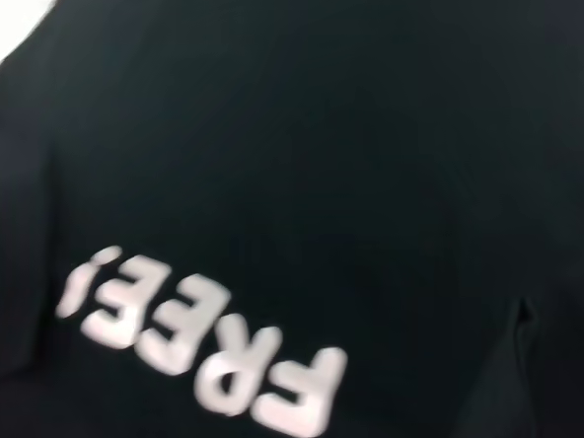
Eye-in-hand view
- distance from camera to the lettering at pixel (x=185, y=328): 0.330 metres.
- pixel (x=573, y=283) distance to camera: 0.286 metres.
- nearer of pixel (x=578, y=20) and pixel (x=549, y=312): Pixel (x=549, y=312).
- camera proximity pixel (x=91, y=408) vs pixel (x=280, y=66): Pixel (x=91, y=408).
